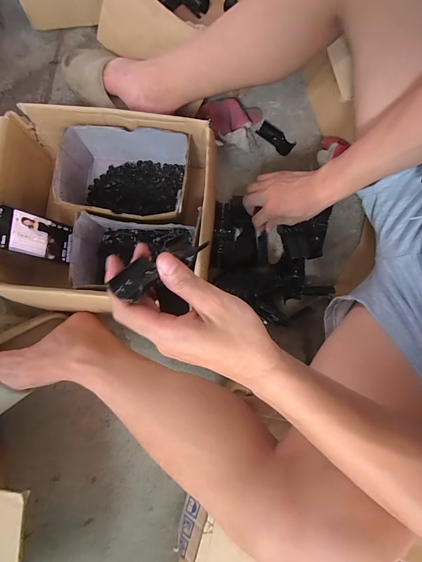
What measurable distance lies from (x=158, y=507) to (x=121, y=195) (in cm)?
53.8

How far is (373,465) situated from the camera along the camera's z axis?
0.246 meters

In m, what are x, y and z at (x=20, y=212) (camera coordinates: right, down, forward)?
(-0.299, -0.110, 0.458)

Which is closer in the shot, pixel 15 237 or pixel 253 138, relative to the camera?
pixel 15 237

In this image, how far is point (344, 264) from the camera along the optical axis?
57.7 cm

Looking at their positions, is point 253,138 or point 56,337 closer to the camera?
point 56,337

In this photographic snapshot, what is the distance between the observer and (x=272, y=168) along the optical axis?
0.603 m

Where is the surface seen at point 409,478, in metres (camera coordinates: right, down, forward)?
(0.155, 0.154, 0.242)

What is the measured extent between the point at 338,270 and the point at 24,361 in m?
0.542

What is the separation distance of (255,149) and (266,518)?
583mm

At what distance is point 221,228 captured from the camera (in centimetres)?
58.0

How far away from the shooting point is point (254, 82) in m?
0.473

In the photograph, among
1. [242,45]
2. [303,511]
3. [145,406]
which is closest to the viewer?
[303,511]

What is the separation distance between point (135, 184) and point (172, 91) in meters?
0.172

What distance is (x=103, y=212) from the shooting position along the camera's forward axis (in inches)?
18.55

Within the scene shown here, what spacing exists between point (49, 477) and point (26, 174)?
20.94 inches

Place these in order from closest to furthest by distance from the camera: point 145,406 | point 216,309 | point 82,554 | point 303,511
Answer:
point 216,309 < point 303,511 < point 145,406 < point 82,554

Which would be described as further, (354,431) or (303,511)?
(303,511)

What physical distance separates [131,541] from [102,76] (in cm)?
78.6

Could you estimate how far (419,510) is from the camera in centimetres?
24.4

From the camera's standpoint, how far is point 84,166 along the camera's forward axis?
0.549 m

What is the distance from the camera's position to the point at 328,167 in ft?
1.420

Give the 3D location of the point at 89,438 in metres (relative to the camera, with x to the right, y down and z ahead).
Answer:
(-0.210, 0.269, 0.516)
